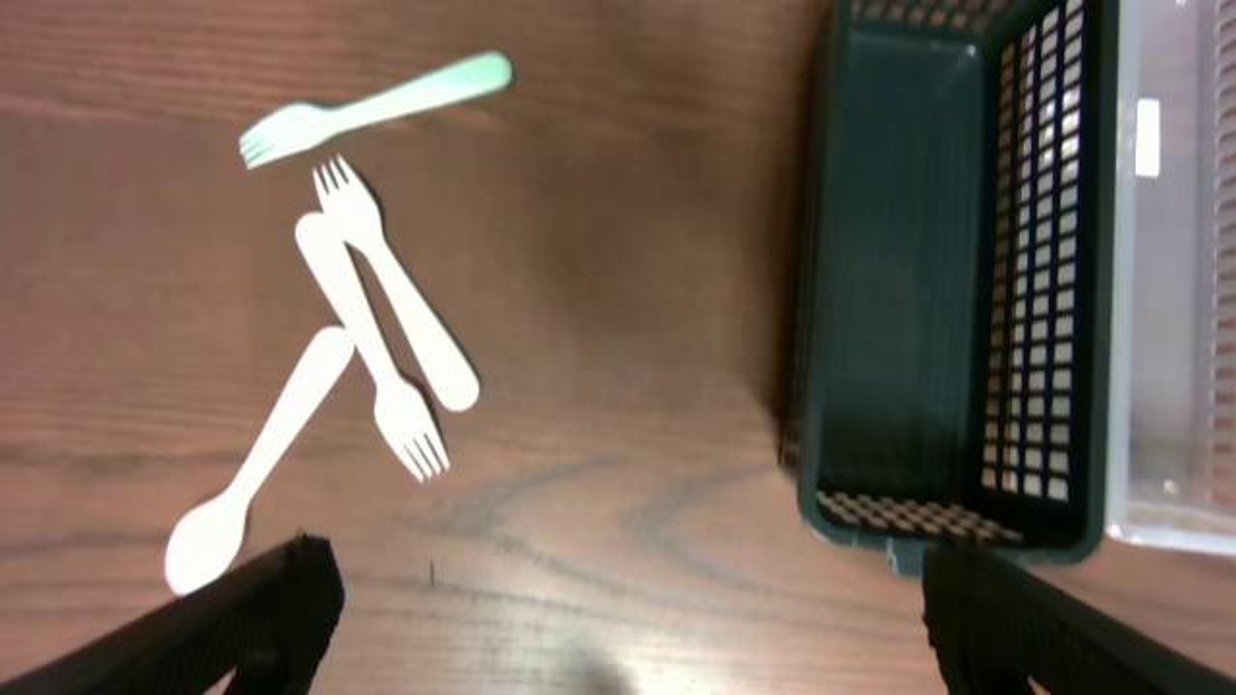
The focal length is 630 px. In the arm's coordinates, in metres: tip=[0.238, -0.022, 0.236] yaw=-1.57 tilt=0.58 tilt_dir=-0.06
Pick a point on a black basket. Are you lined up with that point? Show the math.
Black basket: at (947, 443)
Spot straight below the gripper: (604, 464)
Error right in the picture ≈ 0.189 m
Error up in the picture ≈ 0.012 m
Picture right, in the arm's axes = (cos(yaw), sin(yaw)) = (cos(-1.57), sin(-1.57)) = (0.001, -1.000)
Picture up, in the arm's axes = (-sin(yaw), cos(yaw)) = (1.000, 0.001)
Move = error right × picture right + error up × picture up = 0.189 × (0.001, -1.000) + 0.012 × (1.000, 0.001) = (0.012, -0.189) m
Target = tip + move = (0.238, -0.022) + (0.012, -0.189) = (0.250, -0.211) m
Distance to move = √(0.012² + (-0.189)²) = 0.189 m
Lined up (within 0.02 m)? 0.189 ≥ 0.02, so no
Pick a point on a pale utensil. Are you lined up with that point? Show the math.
Pale utensil: at (302, 124)
Spot straight below the gripper: (604, 464)
Error right in the picture ≈ -0.174 m
Error up in the picture ≈ 0.190 m
Picture right, in the arm's axes = (cos(yaw), sin(yaw)) = (cos(-1.57), sin(-1.57)) = (0.001, -1.000)
Picture up, in the arm's axes = (-sin(yaw), cos(yaw)) = (1.000, 0.001)
Move = error right × picture right + error up × picture up = -0.174 × (0.001, -1.000) + 0.190 × (1.000, 0.001) = (0.190, 0.174) m
Target = tip + move = (0.238, -0.022) + (0.190, 0.174) = (0.428, 0.152) m
Distance to move = √(0.190² + 0.174²) = 0.258 m
Lined up (within 0.02 m)? 0.258 ≥ 0.02, so no
